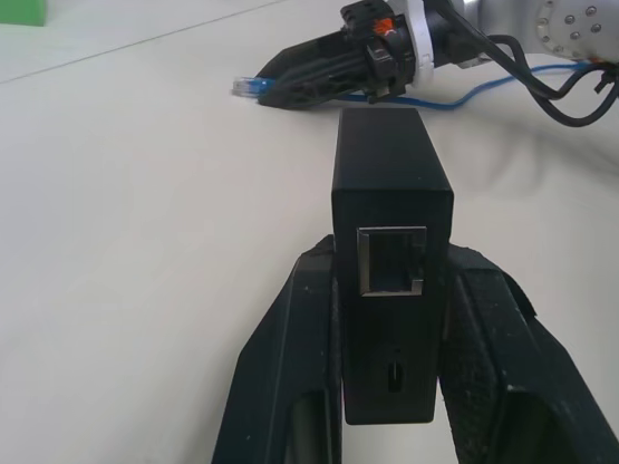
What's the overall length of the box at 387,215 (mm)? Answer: Best guess, 71mm.
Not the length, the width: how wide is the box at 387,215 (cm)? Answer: I'd estimate 1.8cm.
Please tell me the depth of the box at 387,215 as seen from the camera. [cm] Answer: I'd estimate 7.3cm.
